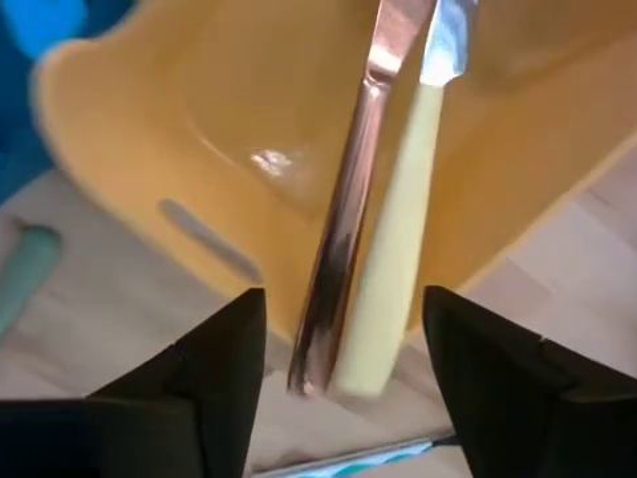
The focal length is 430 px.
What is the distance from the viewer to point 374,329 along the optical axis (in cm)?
14.4

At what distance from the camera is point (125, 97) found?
0.153m

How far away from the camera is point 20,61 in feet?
0.617

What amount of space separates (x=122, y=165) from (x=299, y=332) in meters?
0.082

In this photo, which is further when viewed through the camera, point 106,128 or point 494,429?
point 106,128

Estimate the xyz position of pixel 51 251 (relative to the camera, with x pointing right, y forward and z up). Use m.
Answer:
(-0.137, 0.218, -0.006)

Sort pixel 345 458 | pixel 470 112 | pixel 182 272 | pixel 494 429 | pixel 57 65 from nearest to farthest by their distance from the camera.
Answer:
pixel 494 429, pixel 57 65, pixel 470 112, pixel 182 272, pixel 345 458

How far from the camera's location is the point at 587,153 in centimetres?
13.5

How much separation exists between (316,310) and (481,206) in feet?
0.236

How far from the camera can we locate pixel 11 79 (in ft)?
0.626

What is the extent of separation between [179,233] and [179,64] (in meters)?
0.086

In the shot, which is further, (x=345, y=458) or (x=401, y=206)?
(x=345, y=458)

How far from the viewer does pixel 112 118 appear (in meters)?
0.144

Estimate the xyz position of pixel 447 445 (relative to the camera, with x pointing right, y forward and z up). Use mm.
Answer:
(83, 278, -132)

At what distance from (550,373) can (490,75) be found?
0.544ft

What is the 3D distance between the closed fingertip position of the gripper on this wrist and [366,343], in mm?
39

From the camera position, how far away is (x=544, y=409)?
0.199 feet

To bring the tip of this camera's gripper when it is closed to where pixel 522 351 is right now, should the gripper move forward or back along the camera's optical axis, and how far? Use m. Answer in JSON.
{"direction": "back", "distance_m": 0.039}

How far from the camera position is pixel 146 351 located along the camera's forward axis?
249mm

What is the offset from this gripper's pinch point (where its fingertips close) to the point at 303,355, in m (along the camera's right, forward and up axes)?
(-0.014, 0.040, -0.022)

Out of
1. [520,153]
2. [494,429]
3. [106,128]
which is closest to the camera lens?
[494,429]

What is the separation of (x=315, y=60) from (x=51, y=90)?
109 millimetres

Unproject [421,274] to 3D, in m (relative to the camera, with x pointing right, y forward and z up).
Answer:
(0.038, 0.163, -0.013)

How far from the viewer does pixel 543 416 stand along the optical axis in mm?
61

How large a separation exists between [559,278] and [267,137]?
0.569 ft

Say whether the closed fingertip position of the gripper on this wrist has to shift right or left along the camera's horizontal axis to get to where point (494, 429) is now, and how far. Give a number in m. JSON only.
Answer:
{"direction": "right", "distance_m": 0.021}

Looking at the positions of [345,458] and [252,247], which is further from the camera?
[345,458]
